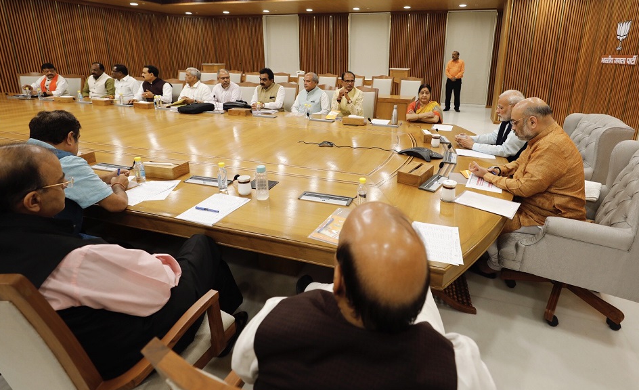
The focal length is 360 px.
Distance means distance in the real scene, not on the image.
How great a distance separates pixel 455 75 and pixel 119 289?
30.0ft

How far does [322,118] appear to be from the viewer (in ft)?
14.1

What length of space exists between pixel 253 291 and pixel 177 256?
83cm

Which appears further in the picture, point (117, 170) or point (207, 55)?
point (207, 55)

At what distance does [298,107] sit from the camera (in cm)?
518

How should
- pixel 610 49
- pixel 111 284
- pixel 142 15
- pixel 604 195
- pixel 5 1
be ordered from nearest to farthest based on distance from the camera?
pixel 111 284
pixel 604 195
pixel 610 49
pixel 5 1
pixel 142 15

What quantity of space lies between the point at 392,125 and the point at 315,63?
7927 millimetres

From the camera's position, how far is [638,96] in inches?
196

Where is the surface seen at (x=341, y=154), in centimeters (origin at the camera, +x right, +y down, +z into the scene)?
(17, -32, 288)

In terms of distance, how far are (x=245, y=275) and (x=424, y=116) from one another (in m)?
2.71

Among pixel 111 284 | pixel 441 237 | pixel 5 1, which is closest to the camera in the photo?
pixel 111 284

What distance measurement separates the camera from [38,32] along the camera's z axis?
813 centimetres

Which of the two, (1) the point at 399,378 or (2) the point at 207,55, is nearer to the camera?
(1) the point at 399,378

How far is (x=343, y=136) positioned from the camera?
137 inches

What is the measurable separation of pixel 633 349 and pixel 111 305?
7.91 feet

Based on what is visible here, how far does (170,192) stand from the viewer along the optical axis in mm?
2086

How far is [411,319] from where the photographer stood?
0.68 metres

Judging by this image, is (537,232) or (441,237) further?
(537,232)

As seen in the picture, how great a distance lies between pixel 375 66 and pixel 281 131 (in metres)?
7.80

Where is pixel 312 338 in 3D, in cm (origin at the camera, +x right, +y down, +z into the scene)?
(-1, 28, 71)

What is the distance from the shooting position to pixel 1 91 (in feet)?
25.3

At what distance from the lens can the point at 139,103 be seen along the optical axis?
5023 mm

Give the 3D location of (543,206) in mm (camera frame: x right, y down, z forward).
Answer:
(1358, 72, 2207)
